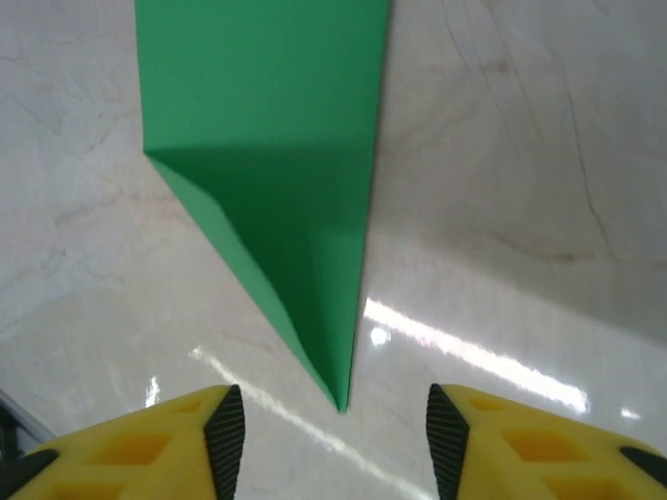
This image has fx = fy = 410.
Check: pixel (265,392) nearer than 30 cm to camera? Yes.
What distance is pixel (277,194) from the camera at, in cm? Roughly is fine. 15 cm.
So how far away from us is pixel (614,341) in this picture, in cm? Roughly is fine. 11 cm.
Tell me the distance from the viewpoint to pixel (107,311). Answer in cm. Roughly is fine. 22 cm.
Find out if pixel (100,376) is farther than 10 cm from the camera Yes.
